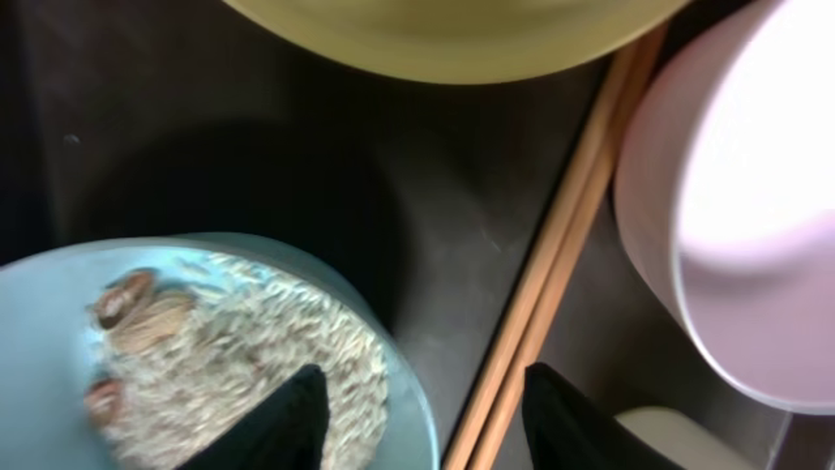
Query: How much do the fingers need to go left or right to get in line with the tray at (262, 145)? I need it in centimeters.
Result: 4.5 centimeters left
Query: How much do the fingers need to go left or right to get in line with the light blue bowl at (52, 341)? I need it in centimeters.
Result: 9.2 centimeters left
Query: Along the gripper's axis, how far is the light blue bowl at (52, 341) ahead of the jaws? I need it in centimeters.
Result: 1.2 centimeters
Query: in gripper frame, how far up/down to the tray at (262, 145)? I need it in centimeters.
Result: 4.2 centimeters up
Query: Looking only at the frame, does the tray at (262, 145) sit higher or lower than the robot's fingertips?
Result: higher
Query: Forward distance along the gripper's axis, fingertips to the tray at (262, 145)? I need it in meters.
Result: 0.049 meters
